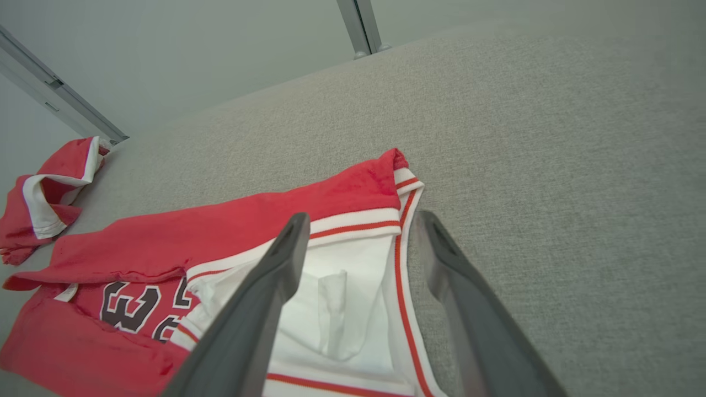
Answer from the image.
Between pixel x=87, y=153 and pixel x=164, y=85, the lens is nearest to pixel x=87, y=153.
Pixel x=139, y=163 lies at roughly 41.9 cm from the camera.
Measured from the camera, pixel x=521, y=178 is 17.9 cm away.
